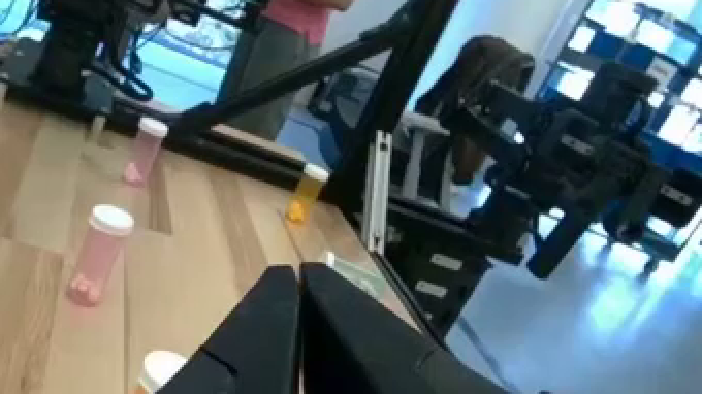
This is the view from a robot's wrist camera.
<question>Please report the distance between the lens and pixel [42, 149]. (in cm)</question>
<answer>58.2 centimetres</answer>
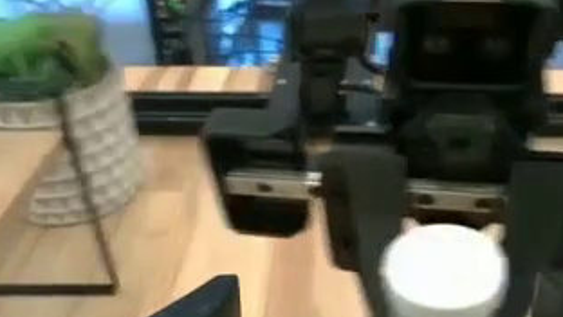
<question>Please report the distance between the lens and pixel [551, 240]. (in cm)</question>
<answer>16.9 centimetres</answer>
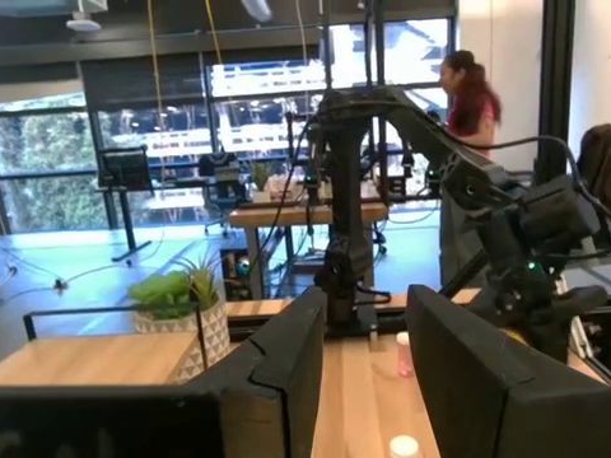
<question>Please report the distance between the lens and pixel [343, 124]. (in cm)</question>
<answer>62.6 centimetres</answer>
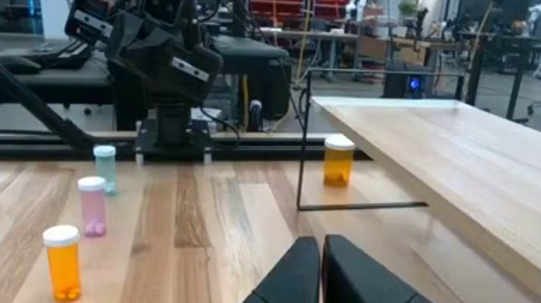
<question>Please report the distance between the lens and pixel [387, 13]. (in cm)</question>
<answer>395.1 centimetres</answer>
